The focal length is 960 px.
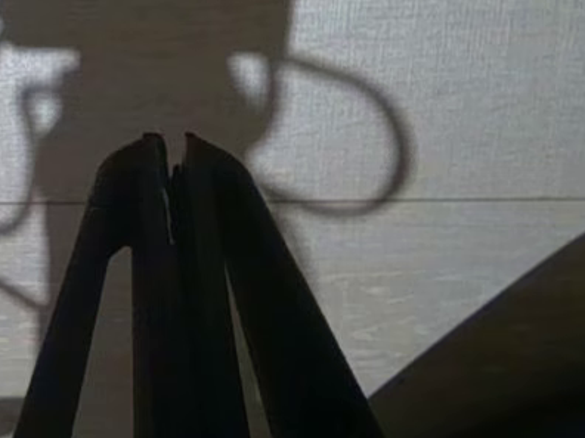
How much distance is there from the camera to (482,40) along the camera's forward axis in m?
0.469

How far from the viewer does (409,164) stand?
19.07 inches

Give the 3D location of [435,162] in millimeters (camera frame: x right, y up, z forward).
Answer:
(65, 27, 486)

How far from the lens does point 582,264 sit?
1.706 feet

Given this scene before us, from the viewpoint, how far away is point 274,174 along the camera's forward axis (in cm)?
47.4

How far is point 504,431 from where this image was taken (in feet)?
1.763

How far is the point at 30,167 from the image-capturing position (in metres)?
0.449

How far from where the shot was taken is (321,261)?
495mm

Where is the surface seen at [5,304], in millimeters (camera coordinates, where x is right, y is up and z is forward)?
(-145, -43, 471)

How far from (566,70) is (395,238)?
110 millimetres

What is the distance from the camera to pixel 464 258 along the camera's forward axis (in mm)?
507

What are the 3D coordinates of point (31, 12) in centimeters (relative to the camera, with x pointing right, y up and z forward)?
(-11.8, 9.5, 42.4)

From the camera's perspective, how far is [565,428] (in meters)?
0.524
